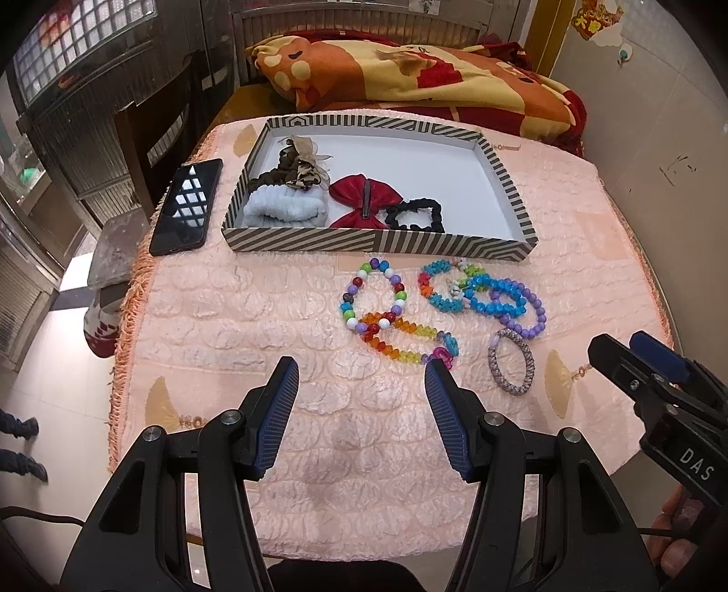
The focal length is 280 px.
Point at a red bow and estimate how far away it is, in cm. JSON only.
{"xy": [350, 190], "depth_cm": 29.4}
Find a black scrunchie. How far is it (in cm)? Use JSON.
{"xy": [418, 204], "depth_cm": 29.5}
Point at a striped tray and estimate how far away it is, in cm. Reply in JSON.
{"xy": [514, 233], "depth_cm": 29.4}
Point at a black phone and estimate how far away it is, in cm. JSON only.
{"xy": [183, 222], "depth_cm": 27.0}
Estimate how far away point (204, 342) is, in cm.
22.0
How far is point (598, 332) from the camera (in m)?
0.251
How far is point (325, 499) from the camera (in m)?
0.171
